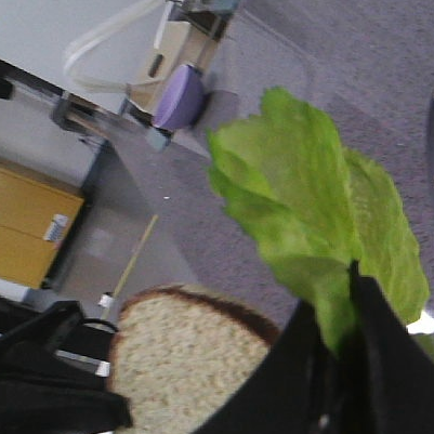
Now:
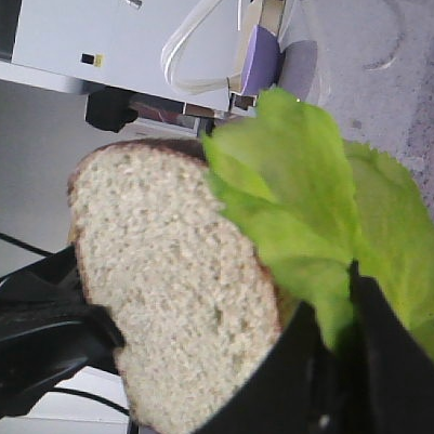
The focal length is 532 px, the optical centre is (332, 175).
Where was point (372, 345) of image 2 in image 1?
on the gripper
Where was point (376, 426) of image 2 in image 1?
on the gripper
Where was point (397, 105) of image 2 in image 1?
hidden
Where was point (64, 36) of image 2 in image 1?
out of view
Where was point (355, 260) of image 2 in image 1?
moved
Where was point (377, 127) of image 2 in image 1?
hidden
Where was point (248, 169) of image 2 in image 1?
moved
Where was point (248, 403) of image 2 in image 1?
on the gripper
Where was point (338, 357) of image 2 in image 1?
on the gripper
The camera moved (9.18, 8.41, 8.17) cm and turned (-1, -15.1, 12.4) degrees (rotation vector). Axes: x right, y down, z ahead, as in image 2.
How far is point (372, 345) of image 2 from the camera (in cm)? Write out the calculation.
Same point in image 1: it moves with the camera, so can't triangulate
Estimated depth ≈ 8.5 cm
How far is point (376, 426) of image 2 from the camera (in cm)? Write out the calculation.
Same point in image 1: it moves with the camera, so can't triangulate
Estimated depth ≈ 6.7 cm
